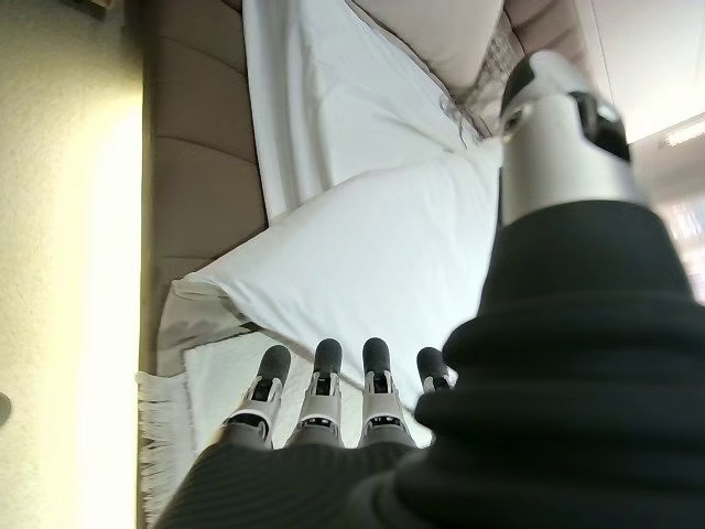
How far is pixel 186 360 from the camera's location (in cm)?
42.5

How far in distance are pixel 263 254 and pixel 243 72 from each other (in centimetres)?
50.3

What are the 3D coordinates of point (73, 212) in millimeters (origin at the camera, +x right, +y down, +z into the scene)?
(-495, -99, 608)

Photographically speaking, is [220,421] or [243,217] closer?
[220,421]

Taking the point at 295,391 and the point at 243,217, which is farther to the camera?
the point at 243,217

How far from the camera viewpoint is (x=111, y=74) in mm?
728

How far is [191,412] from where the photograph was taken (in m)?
0.40

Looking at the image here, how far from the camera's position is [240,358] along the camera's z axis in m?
0.42

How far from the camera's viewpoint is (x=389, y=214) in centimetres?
50.0

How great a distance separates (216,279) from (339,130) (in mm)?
353

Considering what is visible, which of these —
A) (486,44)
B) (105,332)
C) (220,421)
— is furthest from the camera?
(486,44)

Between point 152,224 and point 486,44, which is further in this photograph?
point 486,44

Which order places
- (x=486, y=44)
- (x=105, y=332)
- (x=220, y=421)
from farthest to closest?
(x=486, y=44) → (x=105, y=332) → (x=220, y=421)

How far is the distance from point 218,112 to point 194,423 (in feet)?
1.74

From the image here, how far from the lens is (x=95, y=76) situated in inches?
27.71

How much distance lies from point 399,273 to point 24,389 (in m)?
0.57

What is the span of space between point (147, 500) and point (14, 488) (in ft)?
0.78

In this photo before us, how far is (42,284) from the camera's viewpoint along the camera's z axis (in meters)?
0.55

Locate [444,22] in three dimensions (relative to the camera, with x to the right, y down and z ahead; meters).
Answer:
(0.251, -0.677, 0.956)

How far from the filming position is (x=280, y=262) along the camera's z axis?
1.334ft

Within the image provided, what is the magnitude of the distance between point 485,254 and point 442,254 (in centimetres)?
11.5

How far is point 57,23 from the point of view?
679 mm

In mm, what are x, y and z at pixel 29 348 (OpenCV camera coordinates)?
(-488, 122, 516)
